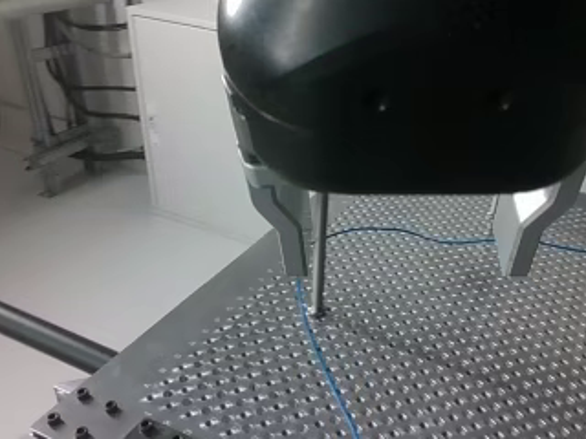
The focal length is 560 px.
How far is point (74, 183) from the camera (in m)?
2.165
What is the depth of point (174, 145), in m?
1.826
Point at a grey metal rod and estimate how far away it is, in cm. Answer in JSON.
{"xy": [77, 352], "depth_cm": 55.5}
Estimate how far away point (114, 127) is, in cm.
215.1
